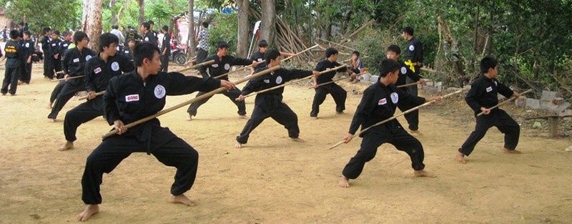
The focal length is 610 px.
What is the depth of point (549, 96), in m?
10.637
